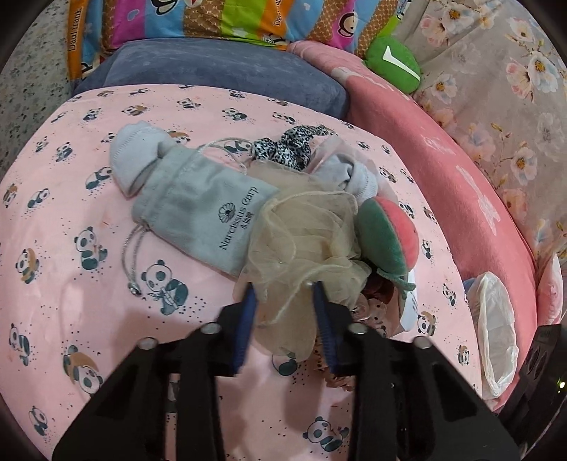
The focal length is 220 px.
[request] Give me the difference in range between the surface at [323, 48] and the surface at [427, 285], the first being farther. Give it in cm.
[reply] About 47.5cm.
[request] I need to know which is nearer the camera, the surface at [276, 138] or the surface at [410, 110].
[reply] The surface at [276, 138].
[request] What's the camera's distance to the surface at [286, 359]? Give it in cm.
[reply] About 12.7cm.
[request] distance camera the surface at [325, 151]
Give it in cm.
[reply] About 20.3cm.
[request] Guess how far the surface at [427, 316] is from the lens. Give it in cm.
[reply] About 18.7cm.
